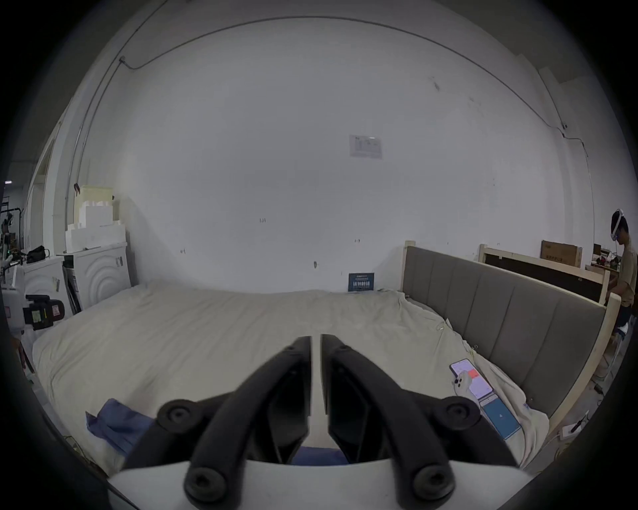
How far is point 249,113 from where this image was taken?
103.1 cm

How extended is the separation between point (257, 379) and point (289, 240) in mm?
1152

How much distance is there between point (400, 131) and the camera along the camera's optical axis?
109.4cm

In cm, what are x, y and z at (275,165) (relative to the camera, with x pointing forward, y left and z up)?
(111.1, 28.3, 58.2)

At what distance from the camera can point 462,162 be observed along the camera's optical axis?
1.136 m

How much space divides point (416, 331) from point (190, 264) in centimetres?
146.3

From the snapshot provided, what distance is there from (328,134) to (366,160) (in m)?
0.310

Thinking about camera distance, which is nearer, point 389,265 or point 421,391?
point 421,391

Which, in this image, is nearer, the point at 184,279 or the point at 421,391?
the point at 421,391

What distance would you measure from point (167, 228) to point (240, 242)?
25.51 inches

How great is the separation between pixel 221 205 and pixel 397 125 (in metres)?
1.370

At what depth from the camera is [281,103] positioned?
1030 millimetres

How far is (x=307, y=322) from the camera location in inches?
31.28

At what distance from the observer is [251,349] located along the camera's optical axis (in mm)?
585

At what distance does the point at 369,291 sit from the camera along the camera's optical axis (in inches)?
47.10

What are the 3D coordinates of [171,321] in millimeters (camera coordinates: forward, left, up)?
(665, 688, -307)

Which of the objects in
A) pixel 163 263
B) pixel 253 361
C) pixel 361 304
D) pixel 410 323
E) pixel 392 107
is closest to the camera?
pixel 253 361

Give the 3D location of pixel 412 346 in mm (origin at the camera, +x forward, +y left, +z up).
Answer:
(567, -329, -323)

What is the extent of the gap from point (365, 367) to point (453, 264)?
81.1 centimetres

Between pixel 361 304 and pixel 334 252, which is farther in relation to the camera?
pixel 334 252

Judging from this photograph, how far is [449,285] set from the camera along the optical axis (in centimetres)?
67.6

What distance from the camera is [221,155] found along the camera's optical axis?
42.38 inches

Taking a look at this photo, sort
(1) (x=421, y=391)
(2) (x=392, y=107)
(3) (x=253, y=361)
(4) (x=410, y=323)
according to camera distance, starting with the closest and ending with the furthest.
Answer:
(1) (x=421, y=391), (3) (x=253, y=361), (4) (x=410, y=323), (2) (x=392, y=107)
